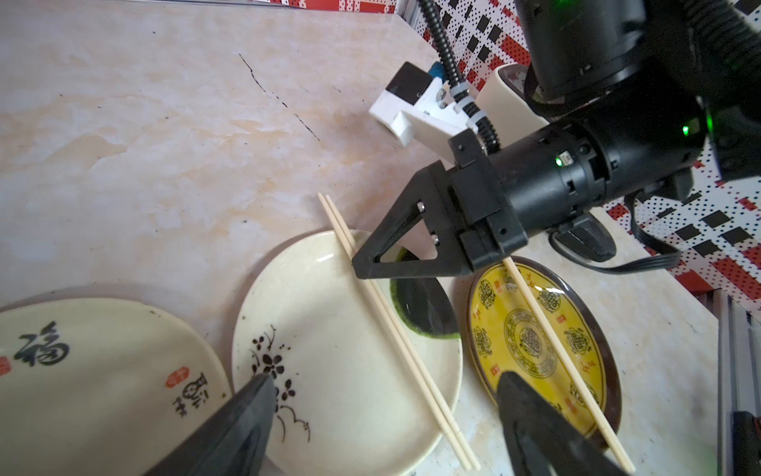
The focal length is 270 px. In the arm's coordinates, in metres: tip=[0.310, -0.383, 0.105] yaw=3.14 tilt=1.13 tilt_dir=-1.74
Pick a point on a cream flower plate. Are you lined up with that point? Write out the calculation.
Cream flower plate: pixel (330, 371)
Going straight down, the gripper lands at: (337, 411)
Offset right in the picture ~ -0.007 m
Offset up in the picture ~ 0.020 m
Picture right, in the arm's axes = (cos(yaw), sin(yaw)) = (cos(3.14), sin(3.14)) = (-1.000, 0.002)
Picture up, in the arm's axes = (-sin(yaw), cos(yaw)) = (-0.002, -1.000)
Move = offset right * picture right + offset up * picture up = -0.007 * (-1.000, 0.002) + 0.020 * (-0.002, -1.000) = (0.007, -0.020) m
New position = tip + move = (0.310, -0.383) + (0.007, -0.020) = (0.317, -0.403) m
Distance to move = sqrt(0.007**2 + (-0.020)**2) = 0.021 m
Lined up (within 0.02 m)? 0.021 >= 0.02, so no
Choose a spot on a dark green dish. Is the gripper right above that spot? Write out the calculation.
Dark green dish: pixel (424, 304)
Going straight down, the gripper lands at: (337, 411)
Offset right in the picture ~ 0.061 m
Offset up in the picture ~ 0.068 m
Picture right, in the arm's axes = (cos(yaw), sin(yaw)) = (cos(3.14), sin(3.14)) = (-1.000, 0.002)
Picture up, in the arm's axes = (-sin(yaw), cos(yaw)) = (-0.002, -1.000)
Move = offset right * picture right + offset up * picture up = 0.061 * (-1.000, 0.002) + 0.068 * (-0.002, -1.000) = (-0.061, -0.068) m
New position = tip + move = (0.310, -0.383) + (-0.061, -0.068) = (0.249, -0.451) m
Distance to move = sqrt((-0.061)**2 + (-0.068)**2) = 0.091 m
Lined up (within 0.02 m)? 0.091 >= 0.02, so no
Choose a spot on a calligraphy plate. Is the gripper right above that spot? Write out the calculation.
Calligraphy plate: pixel (81, 371)
Going straight down, the gripper lands at: (337, 411)
Offset right in the picture ~ -0.131 m
Offset up in the picture ~ 0.013 m
Picture right, in the arm's axes = (cos(yaw), sin(yaw)) = (cos(3.14), sin(3.14)) = (-1.000, 0.002)
Picture up, in the arm's axes = (-sin(yaw), cos(yaw)) = (-0.002, -1.000)
Move = offset right * picture right + offset up * picture up = -0.131 * (-1.000, 0.002) + 0.013 * (-0.002, -1.000) = (0.131, -0.013) m
New position = tip + move = (0.310, -0.383) + (0.131, -0.013) = (0.441, -0.396) m
Distance to move = sqrt(0.131**2 + (-0.013)**2) = 0.132 m
Lined up (within 0.02 m)? 0.132 >= 0.02, so no
